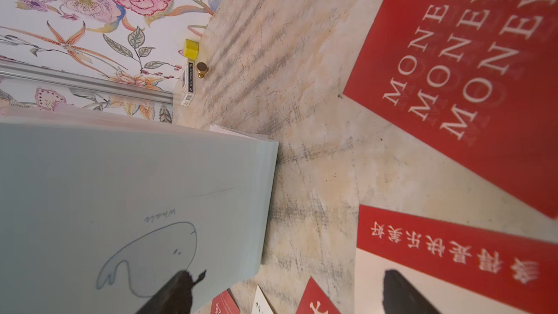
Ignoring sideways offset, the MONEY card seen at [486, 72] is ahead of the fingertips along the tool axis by 68 mm.
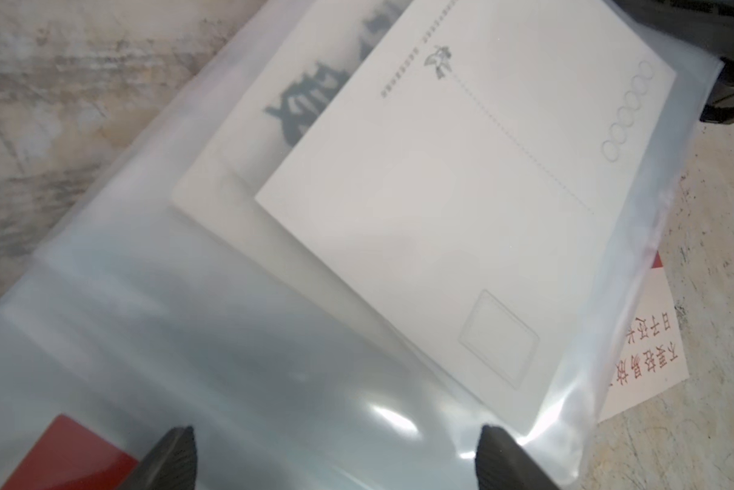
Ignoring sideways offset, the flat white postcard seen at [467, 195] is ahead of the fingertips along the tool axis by 54 mm.
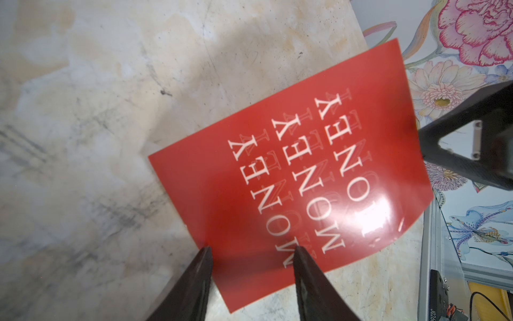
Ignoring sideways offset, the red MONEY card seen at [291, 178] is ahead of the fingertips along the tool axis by 18 mm.
